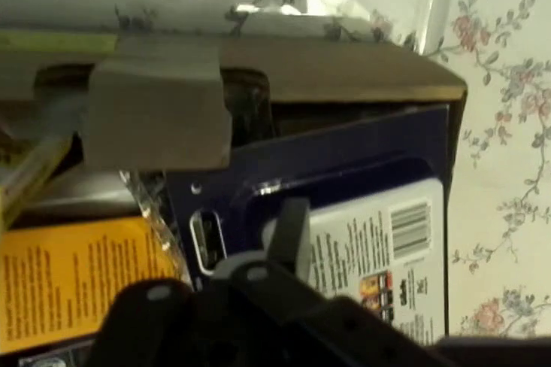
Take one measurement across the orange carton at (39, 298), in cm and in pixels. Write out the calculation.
Actual size ≈ 4.6 cm
Endpoints: (29, 229), (47, 344)
Size in pixels = sqrt((47 - 29)^2 + (344 - 229)^2) = 116 px
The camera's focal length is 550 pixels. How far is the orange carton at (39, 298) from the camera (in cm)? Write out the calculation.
Depth = focal length * actual size / size in pixels = 550 * 4.6 / 116 = 21.8 cm
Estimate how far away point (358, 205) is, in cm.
23.6
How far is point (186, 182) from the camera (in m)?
0.222
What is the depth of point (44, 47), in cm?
24.1
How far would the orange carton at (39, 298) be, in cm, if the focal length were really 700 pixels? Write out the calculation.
Depth = focal length * actual size / size in pixels = 700 * 4.6 / 116 = 27.8 cm
